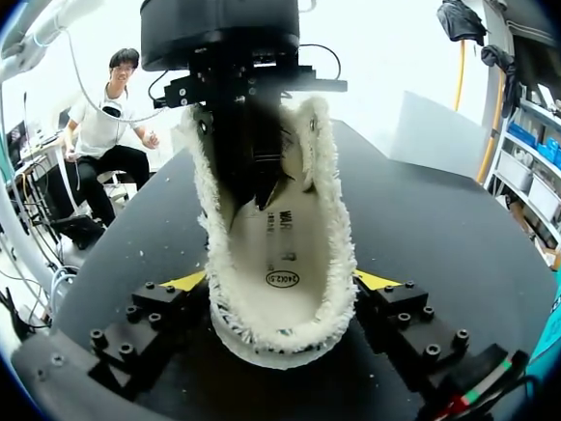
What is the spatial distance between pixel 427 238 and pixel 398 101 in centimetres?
26.4

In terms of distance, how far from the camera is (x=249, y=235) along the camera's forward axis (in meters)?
0.133

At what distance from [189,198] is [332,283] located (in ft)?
0.574

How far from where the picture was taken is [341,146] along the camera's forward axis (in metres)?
0.381

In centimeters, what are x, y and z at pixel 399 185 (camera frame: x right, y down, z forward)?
(17.3, -3.5, 25.8)

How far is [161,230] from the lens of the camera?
0.518 ft

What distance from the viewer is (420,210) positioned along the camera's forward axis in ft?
0.683

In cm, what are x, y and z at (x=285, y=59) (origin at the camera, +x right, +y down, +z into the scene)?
(0.3, -8.9, 9.6)

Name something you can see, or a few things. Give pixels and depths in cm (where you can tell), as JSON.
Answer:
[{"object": "insole", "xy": [285, 253], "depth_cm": 12.1}, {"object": "shoe", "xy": [328, 195]}]

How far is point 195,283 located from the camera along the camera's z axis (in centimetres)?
8.8

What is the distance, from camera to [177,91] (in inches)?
3.97

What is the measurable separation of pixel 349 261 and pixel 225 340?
0.207ft

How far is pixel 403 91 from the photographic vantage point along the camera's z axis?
0.265 meters

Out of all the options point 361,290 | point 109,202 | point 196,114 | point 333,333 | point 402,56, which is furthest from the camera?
point 109,202

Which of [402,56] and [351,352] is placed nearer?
[351,352]

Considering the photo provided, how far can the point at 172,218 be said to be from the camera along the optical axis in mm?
172

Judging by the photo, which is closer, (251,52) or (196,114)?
(251,52)

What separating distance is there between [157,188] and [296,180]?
170 mm
